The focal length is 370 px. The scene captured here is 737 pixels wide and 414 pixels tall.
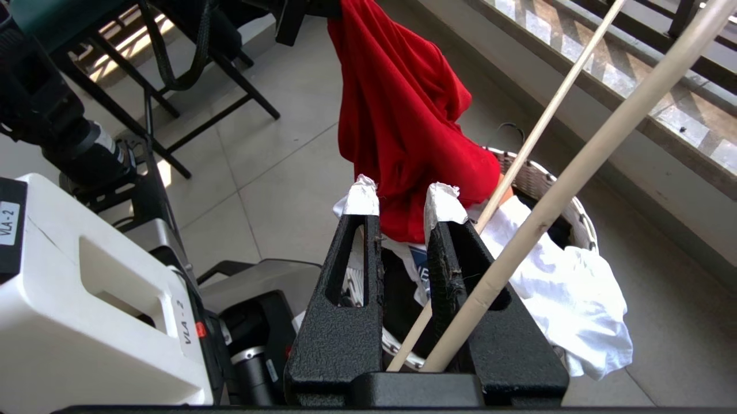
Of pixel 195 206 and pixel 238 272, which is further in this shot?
pixel 195 206

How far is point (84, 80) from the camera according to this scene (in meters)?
1.067

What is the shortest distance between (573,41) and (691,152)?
0.993 ft

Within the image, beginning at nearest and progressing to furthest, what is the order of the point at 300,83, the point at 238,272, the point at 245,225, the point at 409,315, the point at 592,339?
the point at 592,339, the point at 409,315, the point at 238,272, the point at 245,225, the point at 300,83

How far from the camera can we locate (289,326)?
70.6 centimetres

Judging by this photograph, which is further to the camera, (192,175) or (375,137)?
(192,175)

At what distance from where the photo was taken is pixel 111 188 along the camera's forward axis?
60.8 centimetres

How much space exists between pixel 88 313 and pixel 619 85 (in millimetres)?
805

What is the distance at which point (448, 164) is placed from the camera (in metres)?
0.471

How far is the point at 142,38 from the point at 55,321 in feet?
5.034

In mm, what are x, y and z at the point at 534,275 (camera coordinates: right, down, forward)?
(212, 89, 481)

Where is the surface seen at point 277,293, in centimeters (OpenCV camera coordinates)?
(-18.8, 17.3, 74.7)

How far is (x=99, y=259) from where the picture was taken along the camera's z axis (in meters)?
0.361

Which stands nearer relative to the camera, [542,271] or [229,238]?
[542,271]

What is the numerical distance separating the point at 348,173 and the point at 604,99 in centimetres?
69.4

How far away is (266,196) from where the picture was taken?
123.8 cm

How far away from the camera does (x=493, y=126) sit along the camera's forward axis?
1032 mm

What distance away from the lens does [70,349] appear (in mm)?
276

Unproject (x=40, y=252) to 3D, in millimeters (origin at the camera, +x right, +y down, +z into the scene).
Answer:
(-244, 34, 270)

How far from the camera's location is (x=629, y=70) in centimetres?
65.3

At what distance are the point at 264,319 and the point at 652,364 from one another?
75.5 centimetres

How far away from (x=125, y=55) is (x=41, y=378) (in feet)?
4.926

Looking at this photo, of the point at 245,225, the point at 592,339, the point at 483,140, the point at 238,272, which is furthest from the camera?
the point at 245,225
